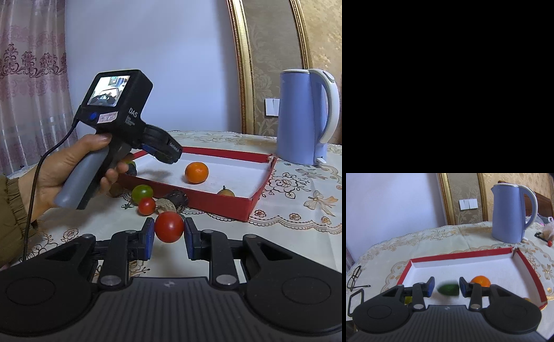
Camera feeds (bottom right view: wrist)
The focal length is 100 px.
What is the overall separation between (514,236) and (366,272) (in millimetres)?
638

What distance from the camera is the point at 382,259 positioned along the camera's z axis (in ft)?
1.265

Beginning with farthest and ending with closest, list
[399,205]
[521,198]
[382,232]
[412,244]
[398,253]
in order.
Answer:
[382,232], [399,205], [412,244], [398,253], [521,198]

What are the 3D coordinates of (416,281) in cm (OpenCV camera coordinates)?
(-8.2, 7.1, 24.3)

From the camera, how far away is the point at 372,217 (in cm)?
67.2

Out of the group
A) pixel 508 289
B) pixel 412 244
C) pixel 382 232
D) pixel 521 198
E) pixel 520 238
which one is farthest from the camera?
pixel 382 232

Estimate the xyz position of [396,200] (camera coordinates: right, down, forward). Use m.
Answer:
(-0.445, -0.485, 0.673)

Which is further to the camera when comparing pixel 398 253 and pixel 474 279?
pixel 398 253

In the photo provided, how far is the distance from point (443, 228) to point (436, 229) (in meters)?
0.038

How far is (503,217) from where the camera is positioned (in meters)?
0.295

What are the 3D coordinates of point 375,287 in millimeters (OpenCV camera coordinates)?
(-232, 105, 240)

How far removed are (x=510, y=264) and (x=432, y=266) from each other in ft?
0.735

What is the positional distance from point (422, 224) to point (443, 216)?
0.204 meters

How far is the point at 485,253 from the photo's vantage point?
0.252 meters

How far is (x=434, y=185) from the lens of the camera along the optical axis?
2.260 feet

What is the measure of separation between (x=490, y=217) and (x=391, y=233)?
0.992 meters

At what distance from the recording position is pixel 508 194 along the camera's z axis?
0.773 ft

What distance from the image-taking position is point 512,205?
0.820ft

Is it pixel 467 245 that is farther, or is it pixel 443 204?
pixel 443 204

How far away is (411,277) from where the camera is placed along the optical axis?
258mm

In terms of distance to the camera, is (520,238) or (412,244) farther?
(412,244)

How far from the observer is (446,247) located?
36.5cm

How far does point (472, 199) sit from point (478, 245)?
60.5 centimetres
